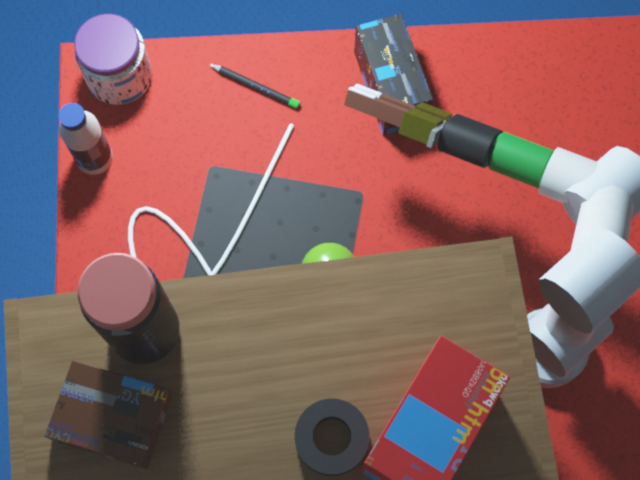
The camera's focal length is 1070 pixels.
Next: depth of point [375, 75] minus depth of point [267, 363]. In feet, please. Answer: 1.3 ft
Next: depth of the jar at pixel [112, 59] minus depth of the box at pixel [437, 417]. In feet, please. Answer: 1.5 ft
Next: depth of point [431, 183] minus depth of point [455, 289]. In feet, please. Answer: 1.4 ft
Next: depth of point [368, 17] minus depth of point [375, 246]. In feet, please. Answer: 3.6 ft
What is the direct line distance between the box at pixel [437, 417] and the jar at pixel [112, 59] (feet)? Answer: 2.3 ft
